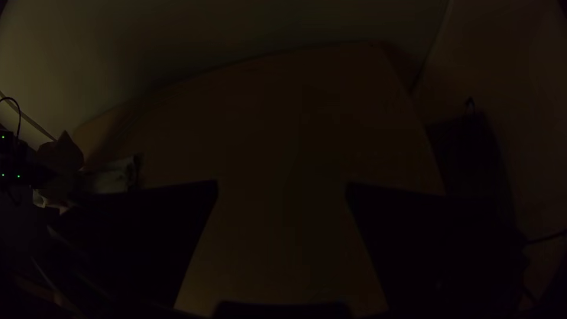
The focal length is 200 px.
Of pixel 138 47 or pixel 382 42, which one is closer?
pixel 138 47

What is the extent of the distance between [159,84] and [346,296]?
667 millimetres

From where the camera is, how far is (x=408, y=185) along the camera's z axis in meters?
0.289

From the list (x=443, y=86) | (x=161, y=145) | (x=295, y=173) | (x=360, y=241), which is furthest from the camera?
(x=443, y=86)

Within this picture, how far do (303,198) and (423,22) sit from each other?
56.8 centimetres

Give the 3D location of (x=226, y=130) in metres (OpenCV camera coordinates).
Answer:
(-0.111, -0.055, 0.379)

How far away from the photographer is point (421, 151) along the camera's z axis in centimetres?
30.2

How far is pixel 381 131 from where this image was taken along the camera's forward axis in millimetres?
328

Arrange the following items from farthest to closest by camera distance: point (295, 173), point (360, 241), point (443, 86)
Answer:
point (443, 86) → point (295, 173) → point (360, 241)

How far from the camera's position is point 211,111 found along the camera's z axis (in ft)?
1.317

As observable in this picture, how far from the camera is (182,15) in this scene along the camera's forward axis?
0.310m

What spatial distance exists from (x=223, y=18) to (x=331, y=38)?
10.53 inches

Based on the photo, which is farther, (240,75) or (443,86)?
(443,86)

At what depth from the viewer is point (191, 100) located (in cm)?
42.4

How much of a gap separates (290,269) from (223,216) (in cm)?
13.7

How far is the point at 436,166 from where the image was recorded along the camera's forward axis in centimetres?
28.7

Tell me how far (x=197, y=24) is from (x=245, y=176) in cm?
34.3

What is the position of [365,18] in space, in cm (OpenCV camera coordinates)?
(20.2, -33.4, 37.5)

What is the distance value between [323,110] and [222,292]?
37.0 centimetres

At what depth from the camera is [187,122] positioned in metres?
0.404

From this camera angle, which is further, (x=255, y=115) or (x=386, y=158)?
(x=255, y=115)

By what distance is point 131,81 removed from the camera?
1.459 feet

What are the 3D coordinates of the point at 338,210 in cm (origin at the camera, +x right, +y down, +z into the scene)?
(8.4, 8.1, 29.9)
